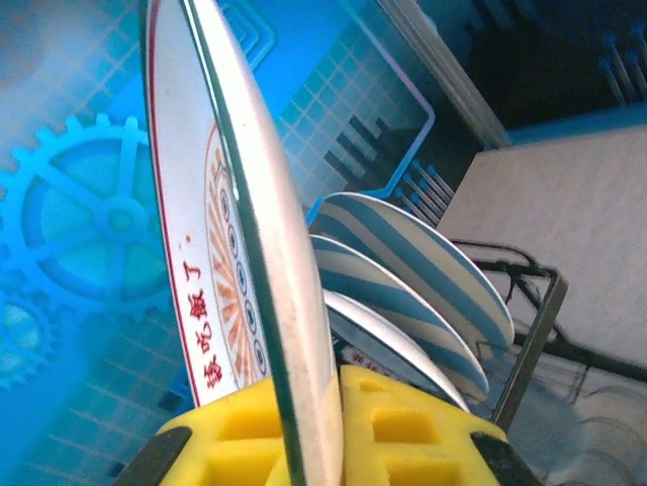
Depth check: is the spot at pixel (629, 425) in front of the spot at pixel (572, 69) from the camera's point of view? Write 1 for yes and 0 for no. 1
Depth reading at the spot at pixel (618, 199), in mm? Close to 574 mm.
Distance from camera: which is greater, the spot at pixel (122, 403) or the spot at pixel (588, 435)? The spot at pixel (122, 403) is deeper.
Let me know the depth of the spot at pixel (117, 159). [mm] The camera is 538 mm from the spot at pixel (117, 159).
